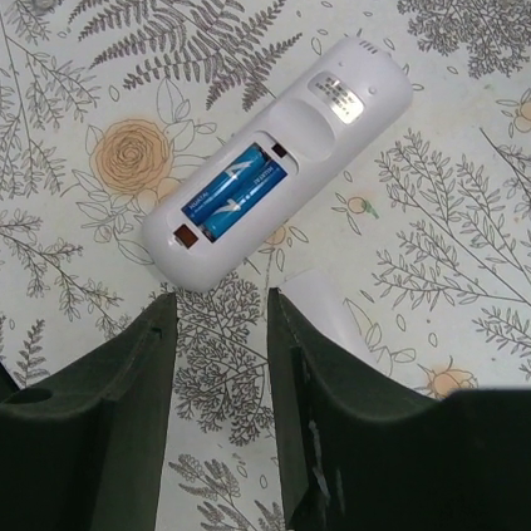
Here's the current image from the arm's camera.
[request] how far from the remote control at (276, 181) are the gripper tips right now
(A) 6.4in
(B) 3.4in
[reply] B
